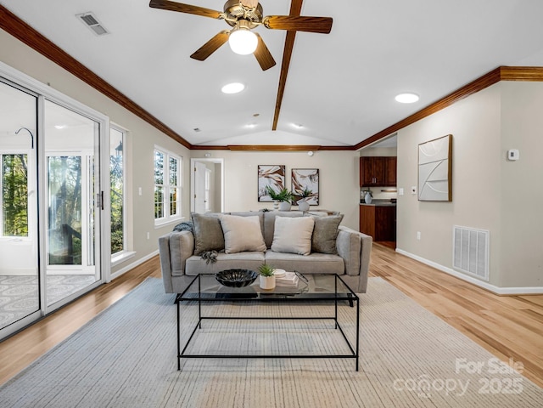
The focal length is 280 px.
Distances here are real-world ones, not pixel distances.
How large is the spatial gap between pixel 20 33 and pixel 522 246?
4.97m

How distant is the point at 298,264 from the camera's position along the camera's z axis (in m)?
2.68

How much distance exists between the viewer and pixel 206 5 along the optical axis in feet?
7.77

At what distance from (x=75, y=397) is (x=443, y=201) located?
4259mm

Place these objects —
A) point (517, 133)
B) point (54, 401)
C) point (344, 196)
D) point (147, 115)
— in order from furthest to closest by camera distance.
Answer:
point (344, 196), point (147, 115), point (517, 133), point (54, 401)

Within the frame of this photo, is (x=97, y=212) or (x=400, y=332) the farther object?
(x=97, y=212)

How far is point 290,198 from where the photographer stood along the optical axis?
14.6 ft

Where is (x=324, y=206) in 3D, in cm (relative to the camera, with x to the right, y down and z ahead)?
(139, 8, 725)

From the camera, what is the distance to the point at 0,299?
2.52m

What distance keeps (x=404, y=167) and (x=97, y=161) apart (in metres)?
4.66

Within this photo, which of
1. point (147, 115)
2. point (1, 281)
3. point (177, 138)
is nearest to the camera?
point (1, 281)

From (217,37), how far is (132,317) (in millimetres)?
2369

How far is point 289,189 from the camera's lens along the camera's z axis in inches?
284

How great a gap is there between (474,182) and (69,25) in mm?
4303

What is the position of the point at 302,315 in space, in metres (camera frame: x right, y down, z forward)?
(0.27, 0.96, 2.38)

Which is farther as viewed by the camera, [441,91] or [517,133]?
[441,91]

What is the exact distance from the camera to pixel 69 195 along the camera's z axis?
334 centimetres

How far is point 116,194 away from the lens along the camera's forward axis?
395 centimetres

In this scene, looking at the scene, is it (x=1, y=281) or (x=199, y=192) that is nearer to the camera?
(x=1, y=281)

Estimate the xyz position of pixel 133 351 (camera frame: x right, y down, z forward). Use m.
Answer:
(-0.91, 0.97, 1.83)

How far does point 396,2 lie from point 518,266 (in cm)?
291

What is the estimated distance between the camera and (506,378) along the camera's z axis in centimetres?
156

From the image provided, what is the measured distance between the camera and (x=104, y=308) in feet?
8.41
